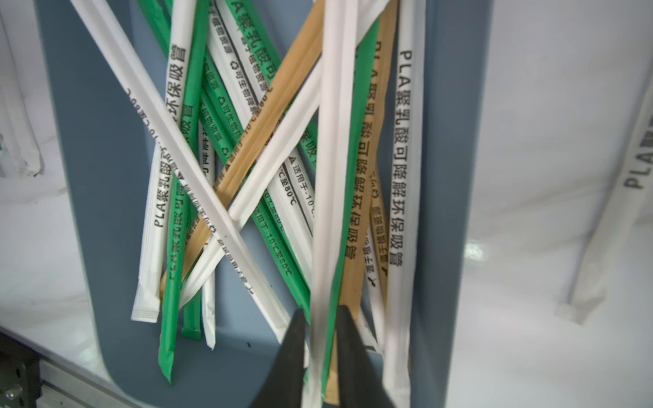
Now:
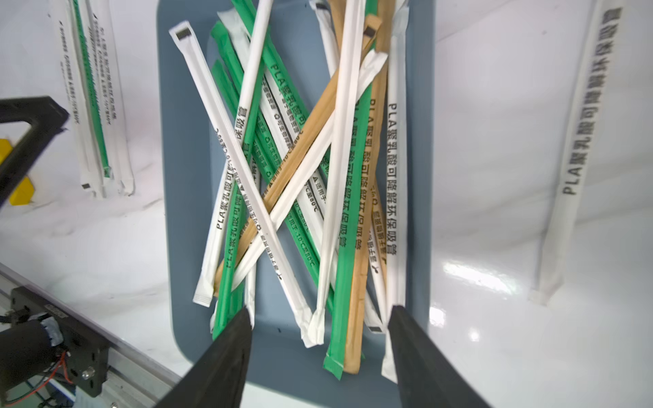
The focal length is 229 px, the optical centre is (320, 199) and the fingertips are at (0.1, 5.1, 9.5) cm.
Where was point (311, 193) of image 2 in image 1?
[286, 179]
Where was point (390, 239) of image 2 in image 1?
[395, 245]
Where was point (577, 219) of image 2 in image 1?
[637, 219]
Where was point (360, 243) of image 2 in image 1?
[354, 251]
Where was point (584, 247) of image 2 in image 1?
[638, 253]
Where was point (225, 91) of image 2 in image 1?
[151, 20]
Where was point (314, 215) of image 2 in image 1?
[290, 209]
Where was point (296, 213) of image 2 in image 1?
[266, 206]
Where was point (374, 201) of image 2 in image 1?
[375, 193]
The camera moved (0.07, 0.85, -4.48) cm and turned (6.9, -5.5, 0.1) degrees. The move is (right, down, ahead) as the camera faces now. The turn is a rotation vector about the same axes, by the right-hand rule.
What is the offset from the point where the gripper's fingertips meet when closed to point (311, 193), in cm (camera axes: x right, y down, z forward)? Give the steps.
Same point in image 1: (286, 179)
Lens distortion: small
Without the rotation = (286, 179) rotated by (-6.9, 5.5, -0.1) degrees = (308, 207)
Shift in y = 207 − 193 = 14 px
Pixels from centre = 207 − 199 = 8 px
Depth = (focal length × move down − pixels from centre × move ahead) ÷ shift = (229 × 0.85 − 8 × (-4.48)) ÷ 14 = (194.65 − (-35.84)) ÷ 14 = 230.49 ÷ 14 = 16.5 cm
Right of the camera = (x − centre x) × depth ÷ focal length = (311 − 320) × 16.5 ÷ 229 = -0.6 cm
Down from the camera = (y − centre y) × depth ÷ focal length = (193 − 199) × 16.5 ÷ 229 = -0.4 cm
Offset = (right, down, depth) − fingertips = (-0.6, -0.4, 16.5) − (0.1, 5.1, 9.5) = (-0.7, -5.5, 7.0) cm
Between the fingers? no
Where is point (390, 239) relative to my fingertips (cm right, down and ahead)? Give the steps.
Same point in image 1: (395, 245)
Lens distortion: small
Without the rotation = (395, 245) rotated by (-6.9, 5.5, -0.1) degrees = (423, 277)
Shift in y = 277 − 239 = 38 px
Pixels from centre = 277 − 199 = 78 px
Depth = (focal length × move down − pixels from centre × move ahead) ÷ shift = (229 × 0.85 − 78 × (-4.48)) ÷ 38 = (194.65 − (-349.44)) ÷ 38 = 544.09 ÷ 38 = 14.3 cm
Right of the camera ≈ 4.4 cm
Down from the camera ≈ 2.3 cm
Offset = (right, down, depth) − fingertips = (4.4, 2.3, 14.3) − (0.1, 5.1, 9.5) = (4.3, -2.8, 4.8) cm
Between the fingers? no
